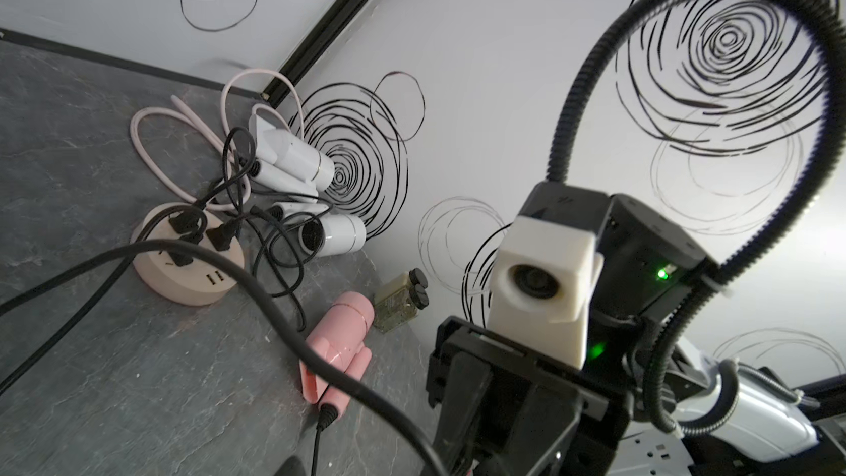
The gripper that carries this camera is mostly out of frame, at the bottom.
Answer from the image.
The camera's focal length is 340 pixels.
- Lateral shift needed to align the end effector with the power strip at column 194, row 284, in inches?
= left: 8.3
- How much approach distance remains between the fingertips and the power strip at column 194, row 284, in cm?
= 25.0
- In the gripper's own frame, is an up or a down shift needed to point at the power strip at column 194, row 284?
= down
